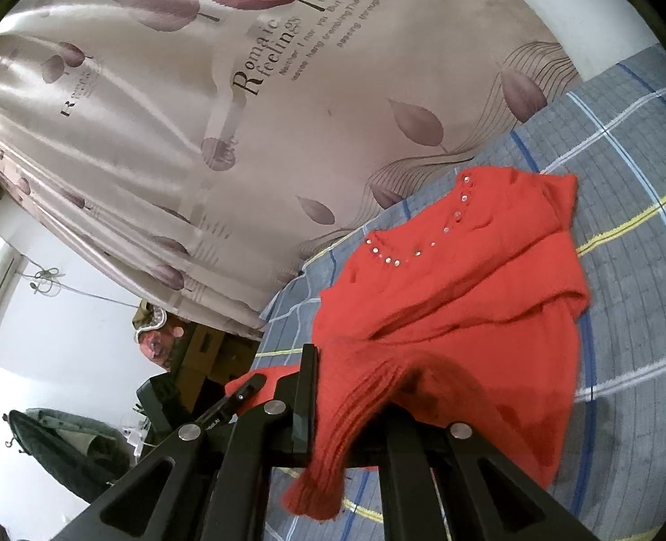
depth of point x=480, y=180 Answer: 27.9 cm
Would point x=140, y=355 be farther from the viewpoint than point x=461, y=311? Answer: yes
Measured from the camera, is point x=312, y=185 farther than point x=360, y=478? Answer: yes
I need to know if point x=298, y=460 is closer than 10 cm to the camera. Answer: yes
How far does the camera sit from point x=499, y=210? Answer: 23.9 cm
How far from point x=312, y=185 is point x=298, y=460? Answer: 46.3 cm
